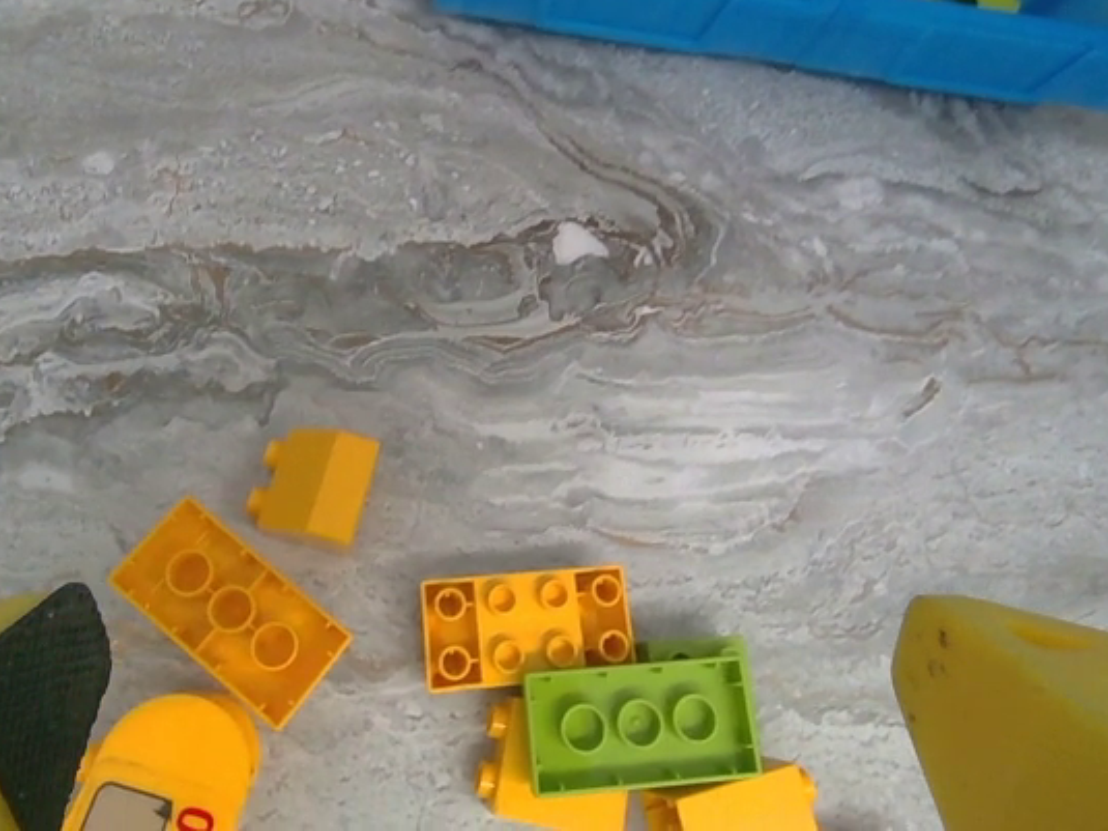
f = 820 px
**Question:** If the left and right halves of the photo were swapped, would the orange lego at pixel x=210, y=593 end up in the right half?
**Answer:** yes

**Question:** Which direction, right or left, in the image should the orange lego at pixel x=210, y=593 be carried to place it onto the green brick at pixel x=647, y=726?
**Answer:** right

